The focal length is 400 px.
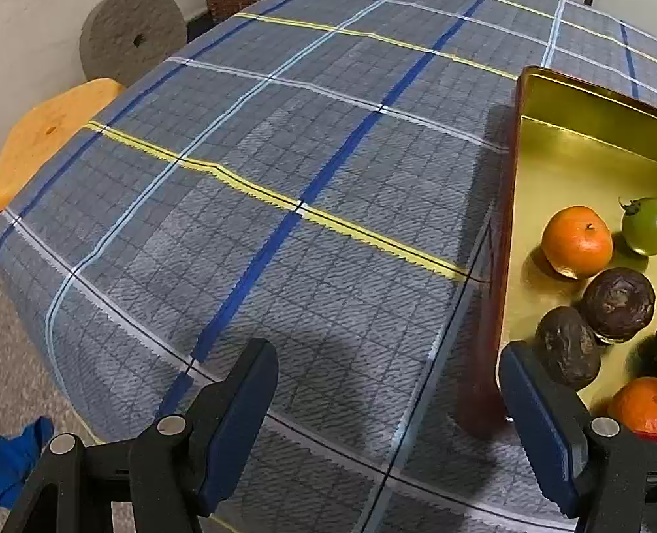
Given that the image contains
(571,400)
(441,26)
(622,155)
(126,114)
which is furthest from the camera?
(441,26)

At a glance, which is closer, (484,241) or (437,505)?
(437,505)

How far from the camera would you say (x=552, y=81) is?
228 millimetres

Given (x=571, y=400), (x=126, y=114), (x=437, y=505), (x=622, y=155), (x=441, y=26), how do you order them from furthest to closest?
(x=441, y=26)
(x=126, y=114)
(x=622, y=155)
(x=437, y=505)
(x=571, y=400)

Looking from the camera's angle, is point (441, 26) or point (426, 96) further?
point (441, 26)

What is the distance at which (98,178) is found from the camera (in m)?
0.261

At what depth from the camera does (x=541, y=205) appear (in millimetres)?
220

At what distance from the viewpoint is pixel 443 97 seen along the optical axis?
0.284 meters

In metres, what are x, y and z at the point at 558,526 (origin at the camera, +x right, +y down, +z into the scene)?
(0.095, 0.118, 0.128)

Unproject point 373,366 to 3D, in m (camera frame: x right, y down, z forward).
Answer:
(0.020, 0.046, 0.180)

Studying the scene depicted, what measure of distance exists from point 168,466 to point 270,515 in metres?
0.104

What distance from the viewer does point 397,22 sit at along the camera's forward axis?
0.362 m

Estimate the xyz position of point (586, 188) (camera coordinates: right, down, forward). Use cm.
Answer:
(17.2, -5.1, 22.5)

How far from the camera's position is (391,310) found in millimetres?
194

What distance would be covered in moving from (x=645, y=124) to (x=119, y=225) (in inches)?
14.96

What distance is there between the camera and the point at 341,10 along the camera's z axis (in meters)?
0.386

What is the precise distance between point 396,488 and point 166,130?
28.4cm

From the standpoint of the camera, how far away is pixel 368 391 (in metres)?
0.174

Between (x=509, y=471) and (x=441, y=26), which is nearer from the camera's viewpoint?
(x=509, y=471)

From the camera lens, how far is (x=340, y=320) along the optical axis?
193mm

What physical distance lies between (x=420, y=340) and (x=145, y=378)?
13.7cm

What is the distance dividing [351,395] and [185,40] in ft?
5.427

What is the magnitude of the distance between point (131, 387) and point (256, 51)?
1.017ft
